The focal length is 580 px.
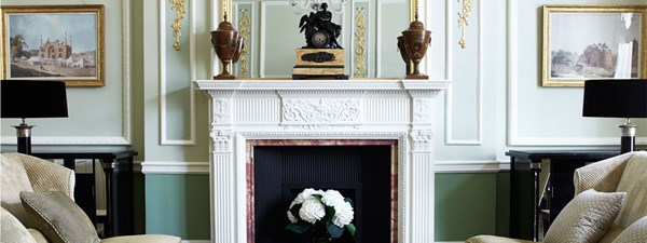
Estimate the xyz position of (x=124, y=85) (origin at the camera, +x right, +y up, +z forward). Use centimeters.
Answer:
(-138, 25, 402)

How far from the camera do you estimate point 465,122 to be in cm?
392

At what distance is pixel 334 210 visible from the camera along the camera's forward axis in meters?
3.58

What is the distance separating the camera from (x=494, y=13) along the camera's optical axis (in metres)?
3.94

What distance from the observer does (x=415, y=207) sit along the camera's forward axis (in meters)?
3.77

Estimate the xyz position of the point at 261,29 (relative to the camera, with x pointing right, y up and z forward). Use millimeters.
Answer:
(-420, 621, 3910)

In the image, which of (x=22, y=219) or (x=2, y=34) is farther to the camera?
(x=2, y=34)

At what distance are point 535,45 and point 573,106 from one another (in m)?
0.50

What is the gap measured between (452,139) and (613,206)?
150 cm

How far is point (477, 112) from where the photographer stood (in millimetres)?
3914

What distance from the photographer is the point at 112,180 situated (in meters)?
3.72

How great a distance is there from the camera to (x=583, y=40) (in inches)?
159

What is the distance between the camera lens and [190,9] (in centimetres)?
389

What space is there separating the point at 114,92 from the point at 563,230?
3.00 meters

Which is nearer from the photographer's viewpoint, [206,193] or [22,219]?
[22,219]

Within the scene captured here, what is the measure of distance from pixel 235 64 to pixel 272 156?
2.18ft

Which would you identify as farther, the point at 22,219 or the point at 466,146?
the point at 466,146

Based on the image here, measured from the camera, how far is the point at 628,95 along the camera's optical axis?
120 inches

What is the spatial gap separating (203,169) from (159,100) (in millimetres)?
545

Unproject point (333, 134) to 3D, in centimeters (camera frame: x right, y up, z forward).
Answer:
(7, -8, 375)

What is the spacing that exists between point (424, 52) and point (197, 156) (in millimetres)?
1654
